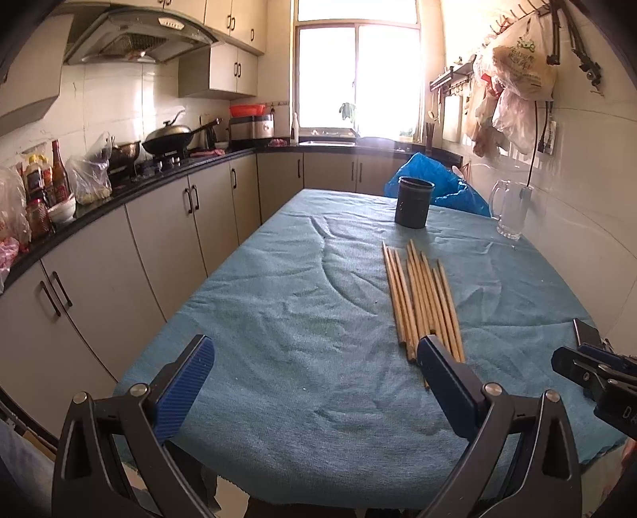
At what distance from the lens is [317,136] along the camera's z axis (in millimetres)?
1944

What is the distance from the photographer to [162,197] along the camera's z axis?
0.848 meters

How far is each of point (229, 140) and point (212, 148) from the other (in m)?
0.143

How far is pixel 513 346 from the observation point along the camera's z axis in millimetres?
221

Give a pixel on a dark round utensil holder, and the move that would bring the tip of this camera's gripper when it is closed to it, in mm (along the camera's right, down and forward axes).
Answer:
(414, 201), offset (207, -174, 346)

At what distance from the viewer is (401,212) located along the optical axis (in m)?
0.508

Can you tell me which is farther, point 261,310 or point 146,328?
point 146,328

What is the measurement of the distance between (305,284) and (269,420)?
0.632ft

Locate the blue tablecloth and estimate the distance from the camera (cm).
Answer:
[298,319], 26.9 cm

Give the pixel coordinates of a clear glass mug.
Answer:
(511, 208)

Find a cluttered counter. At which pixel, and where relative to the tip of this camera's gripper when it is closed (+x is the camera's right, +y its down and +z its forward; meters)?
(131, 187), offset (-0.733, -0.351, 0.597)

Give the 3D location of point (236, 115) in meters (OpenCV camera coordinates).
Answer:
(-0.665, -1.255, 1.670)

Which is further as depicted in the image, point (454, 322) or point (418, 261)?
point (418, 261)

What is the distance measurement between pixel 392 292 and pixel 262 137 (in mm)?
1603

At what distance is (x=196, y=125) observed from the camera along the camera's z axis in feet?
5.046

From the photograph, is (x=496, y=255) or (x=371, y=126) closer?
(x=496, y=255)

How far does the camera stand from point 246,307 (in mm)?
281

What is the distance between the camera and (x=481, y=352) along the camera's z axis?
22.1 centimetres

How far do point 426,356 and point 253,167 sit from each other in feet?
5.723

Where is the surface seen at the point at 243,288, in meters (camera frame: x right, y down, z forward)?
(-0.096, 0.028, 0.312)

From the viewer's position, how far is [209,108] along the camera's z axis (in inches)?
63.32
